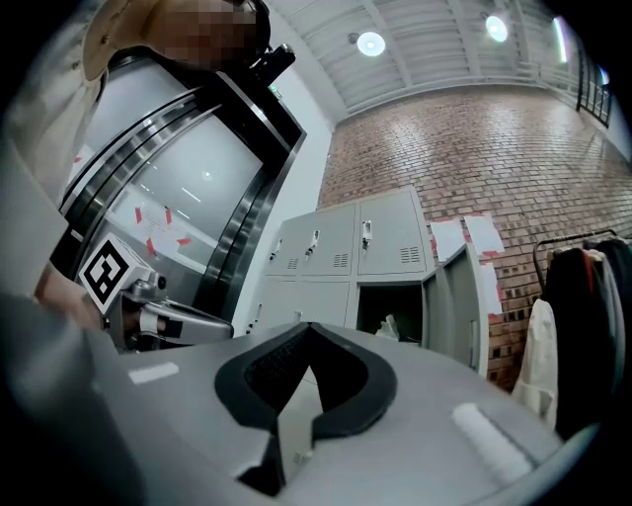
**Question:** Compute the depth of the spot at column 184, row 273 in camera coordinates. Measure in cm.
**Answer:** Around 71.0 cm

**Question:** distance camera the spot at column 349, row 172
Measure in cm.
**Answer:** Around 166.6 cm

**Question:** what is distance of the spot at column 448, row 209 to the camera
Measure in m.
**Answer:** Around 0.855 m

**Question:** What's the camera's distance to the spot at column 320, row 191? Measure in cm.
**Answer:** Around 178.4 cm

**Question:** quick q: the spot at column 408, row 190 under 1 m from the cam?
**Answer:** Yep

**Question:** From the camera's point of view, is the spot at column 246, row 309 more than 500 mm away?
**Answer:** Yep

